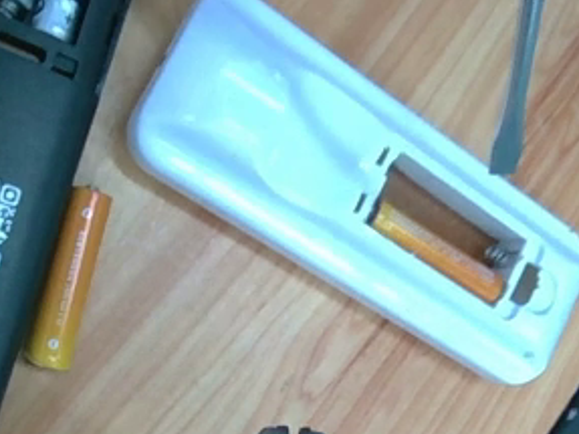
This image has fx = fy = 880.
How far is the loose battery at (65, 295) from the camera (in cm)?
20.0
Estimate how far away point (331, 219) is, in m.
0.21
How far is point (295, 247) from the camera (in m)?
0.21
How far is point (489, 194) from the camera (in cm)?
23.4
